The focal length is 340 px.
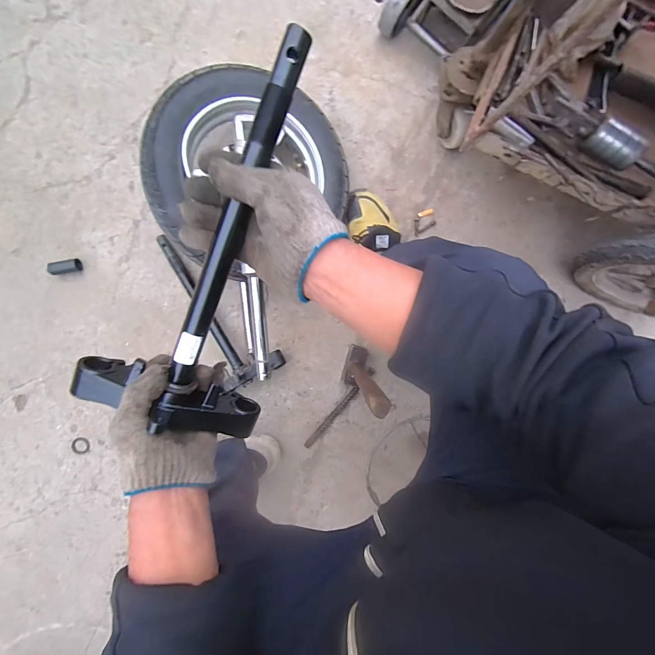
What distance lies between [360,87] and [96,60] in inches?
22.72

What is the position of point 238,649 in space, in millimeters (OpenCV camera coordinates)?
(-82, 298, 313)

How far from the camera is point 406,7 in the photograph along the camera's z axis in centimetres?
69.4

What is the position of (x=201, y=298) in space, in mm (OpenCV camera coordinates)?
(-118, -28, 317)

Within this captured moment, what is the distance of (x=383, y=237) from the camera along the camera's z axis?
66.5 cm

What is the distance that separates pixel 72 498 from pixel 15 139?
81.0cm

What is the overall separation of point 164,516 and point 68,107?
87.7 cm

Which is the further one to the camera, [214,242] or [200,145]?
[200,145]

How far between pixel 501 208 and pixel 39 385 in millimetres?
1122

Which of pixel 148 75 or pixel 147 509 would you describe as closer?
pixel 147 509

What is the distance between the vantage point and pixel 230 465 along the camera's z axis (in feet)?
2.084

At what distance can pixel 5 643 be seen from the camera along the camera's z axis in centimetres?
86.7

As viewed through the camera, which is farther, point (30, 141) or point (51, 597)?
point (51, 597)

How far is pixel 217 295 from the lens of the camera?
1.066 feet

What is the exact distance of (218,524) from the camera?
1.521 ft

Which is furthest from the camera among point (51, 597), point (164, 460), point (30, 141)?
point (51, 597)

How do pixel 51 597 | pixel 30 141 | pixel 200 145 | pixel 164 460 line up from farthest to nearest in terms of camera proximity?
pixel 51 597, pixel 30 141, pixel 200 145, pixel 164 460

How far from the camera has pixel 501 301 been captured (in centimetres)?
25.7

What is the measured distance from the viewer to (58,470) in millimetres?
785

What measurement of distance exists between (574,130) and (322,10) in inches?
23.60

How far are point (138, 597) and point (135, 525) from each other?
0.180ft

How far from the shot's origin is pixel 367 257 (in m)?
0.274

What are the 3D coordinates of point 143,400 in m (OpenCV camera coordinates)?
(-0.165, 0.066, 0.303)
